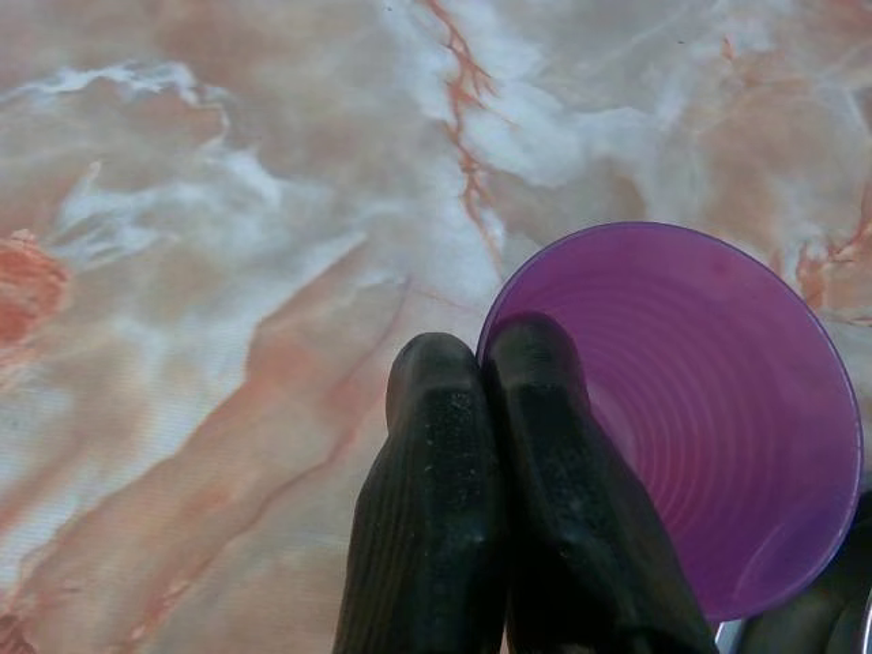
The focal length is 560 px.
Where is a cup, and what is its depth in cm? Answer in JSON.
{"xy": [709, 410], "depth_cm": 13.7}
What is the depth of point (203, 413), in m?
0.179
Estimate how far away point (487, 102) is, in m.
0.253
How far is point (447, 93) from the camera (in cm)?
25.3
